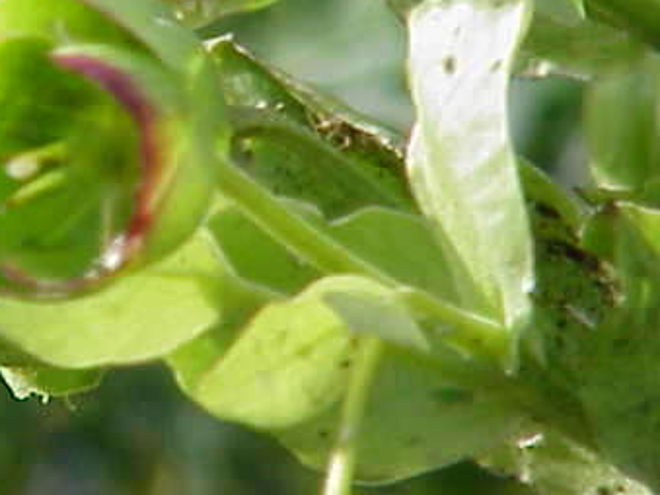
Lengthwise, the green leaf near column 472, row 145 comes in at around 2 cm.
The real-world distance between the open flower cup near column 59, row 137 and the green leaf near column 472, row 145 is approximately 3 cm.
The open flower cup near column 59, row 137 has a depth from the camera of 23 cm.
